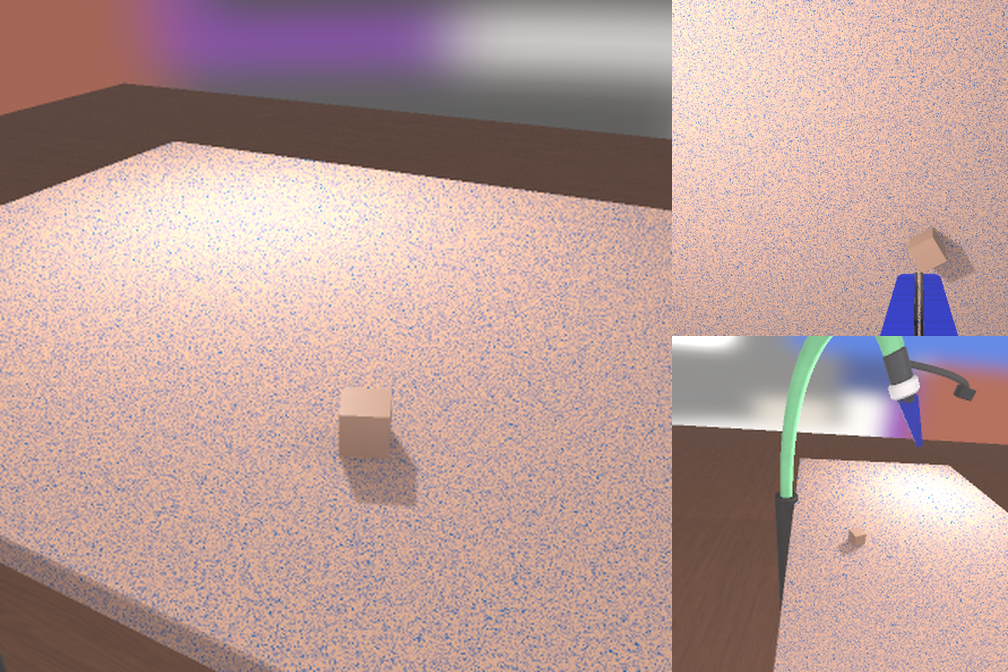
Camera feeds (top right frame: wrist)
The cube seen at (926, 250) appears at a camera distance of 40.9 cm.
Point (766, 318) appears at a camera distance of 54.5 cm.
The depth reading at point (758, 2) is 46.0 cm.
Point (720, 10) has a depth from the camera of 47.8 cm.
